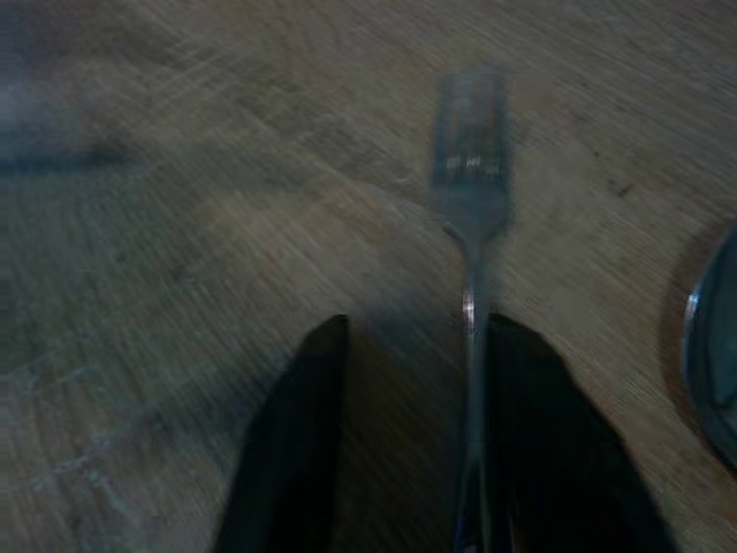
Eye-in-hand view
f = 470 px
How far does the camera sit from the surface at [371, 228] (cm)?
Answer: Around 12.1 cm.
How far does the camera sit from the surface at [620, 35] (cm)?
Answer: Around 15.2 cm.
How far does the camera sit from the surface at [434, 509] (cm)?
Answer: Around 8.9 cm.
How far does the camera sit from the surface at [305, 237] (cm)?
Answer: Around 12.1 cm.
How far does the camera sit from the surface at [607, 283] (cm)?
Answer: Around 10.9 cm.
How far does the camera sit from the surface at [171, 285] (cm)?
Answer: Around 11.8 cm.
